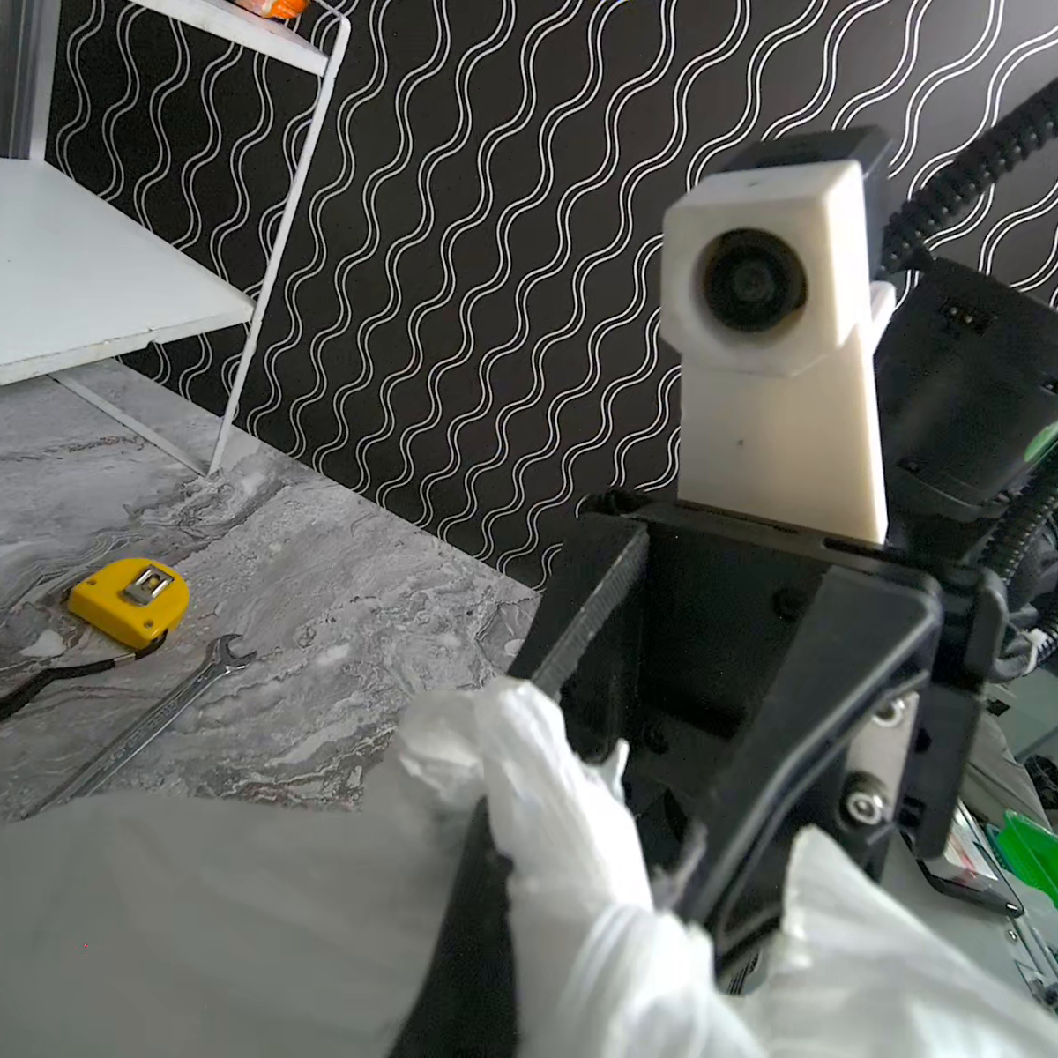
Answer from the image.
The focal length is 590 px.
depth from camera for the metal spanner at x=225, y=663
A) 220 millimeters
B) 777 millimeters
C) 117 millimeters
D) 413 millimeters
D) 413 millimeters
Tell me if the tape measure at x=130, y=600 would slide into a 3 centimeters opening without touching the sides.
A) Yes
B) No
B) No
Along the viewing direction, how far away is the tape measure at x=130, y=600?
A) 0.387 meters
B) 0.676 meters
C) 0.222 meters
A) 0.387 meters
